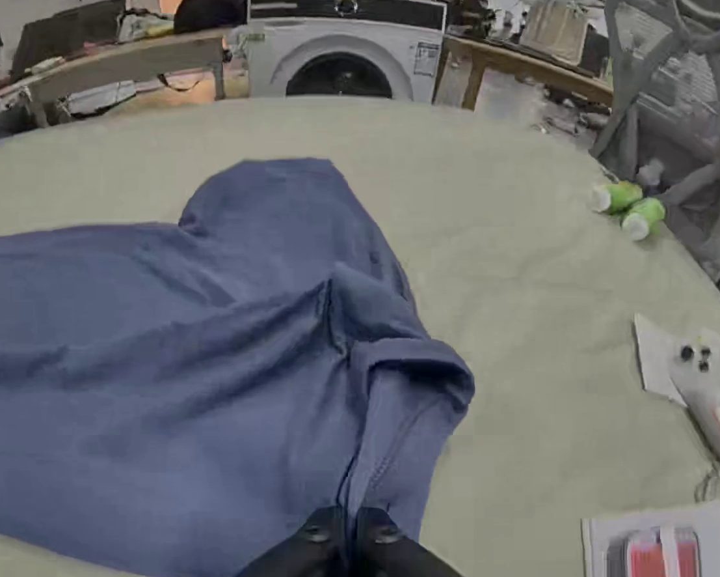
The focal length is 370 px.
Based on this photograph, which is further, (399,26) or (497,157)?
(399,26)

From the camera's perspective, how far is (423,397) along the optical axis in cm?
18.9

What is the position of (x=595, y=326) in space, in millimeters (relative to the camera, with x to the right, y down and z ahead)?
(210, 26, 288)

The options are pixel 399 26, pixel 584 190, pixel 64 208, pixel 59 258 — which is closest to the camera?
pixel 59 258

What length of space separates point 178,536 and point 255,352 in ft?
0.369

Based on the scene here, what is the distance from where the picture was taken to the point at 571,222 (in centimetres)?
43.7

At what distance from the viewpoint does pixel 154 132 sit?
0.589m

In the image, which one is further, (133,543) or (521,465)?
(521,465)

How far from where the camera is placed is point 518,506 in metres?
0.170

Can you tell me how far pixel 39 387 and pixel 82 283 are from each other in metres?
0.099

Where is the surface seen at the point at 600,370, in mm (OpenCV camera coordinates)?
(193, 58, 251)

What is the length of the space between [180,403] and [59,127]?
1033 mm

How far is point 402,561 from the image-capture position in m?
0.068

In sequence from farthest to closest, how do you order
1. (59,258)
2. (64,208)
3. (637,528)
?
(64,208) → (59,258) → (637,528)

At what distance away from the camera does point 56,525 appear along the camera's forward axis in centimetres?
12.0

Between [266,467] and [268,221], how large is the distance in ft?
0.712

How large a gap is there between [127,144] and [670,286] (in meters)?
0.858

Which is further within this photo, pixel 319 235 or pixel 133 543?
pixel 319 235

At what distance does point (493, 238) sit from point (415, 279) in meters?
0.123

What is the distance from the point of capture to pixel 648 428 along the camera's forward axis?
21.3 cm

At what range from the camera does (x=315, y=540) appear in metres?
0.076

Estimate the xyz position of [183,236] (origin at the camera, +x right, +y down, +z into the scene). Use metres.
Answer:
(-0.150, -0.049, 0.295)

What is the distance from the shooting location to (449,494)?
173 millimetres
